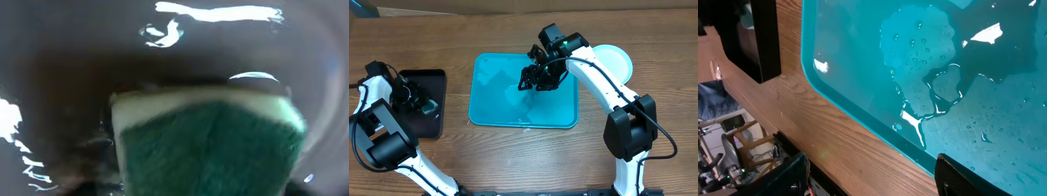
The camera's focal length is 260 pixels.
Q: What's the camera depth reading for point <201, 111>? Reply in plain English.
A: Estimated at 8.2 cm.
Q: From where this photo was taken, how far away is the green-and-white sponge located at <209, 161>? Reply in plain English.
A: 8.4 cm from the camera.
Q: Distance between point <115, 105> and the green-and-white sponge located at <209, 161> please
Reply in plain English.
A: That's roughly 3.5 cm.
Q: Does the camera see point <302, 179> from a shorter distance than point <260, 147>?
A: no
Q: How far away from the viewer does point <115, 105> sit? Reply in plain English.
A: It's roughly 8.5 cm from the lens.
